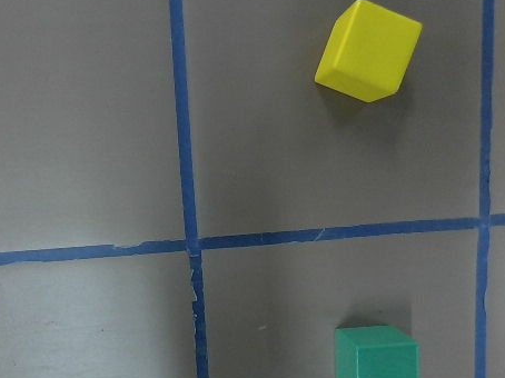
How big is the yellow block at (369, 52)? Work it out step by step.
Real size ≈ 5.8 cm
Endpoints: (330, 37), (406, 66)
Apparent size = √((406 - 330)² + (66 - 37)²) = 81 px
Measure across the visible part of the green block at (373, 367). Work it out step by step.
Real size ≈ 6.2 cm
Endpoints: (336, 367), (418, 367)
Apparent size = 418 - 336 = 82 px
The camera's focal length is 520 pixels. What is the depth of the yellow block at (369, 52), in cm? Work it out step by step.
Depth = focal length · real size / apparent size = 520 · 5.8 / 81 = 37.2 cm
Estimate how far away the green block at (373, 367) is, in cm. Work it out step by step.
Depth = focal length · real size / apparent size = 520 · 6.2 / 82 = 39.3 cm
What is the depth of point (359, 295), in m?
0.426
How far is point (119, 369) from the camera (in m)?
0.421
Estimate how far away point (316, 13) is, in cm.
39.3
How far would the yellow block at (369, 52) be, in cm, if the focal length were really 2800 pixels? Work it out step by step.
Depth = focal length · real size / apparent size = 2800 · 5.8 / 81 = 200.5 cm
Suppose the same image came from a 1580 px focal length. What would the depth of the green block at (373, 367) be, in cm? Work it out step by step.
Depth = focal length · real size / apparent size = 1580 · 6.2 / 82 = 119.5 cm
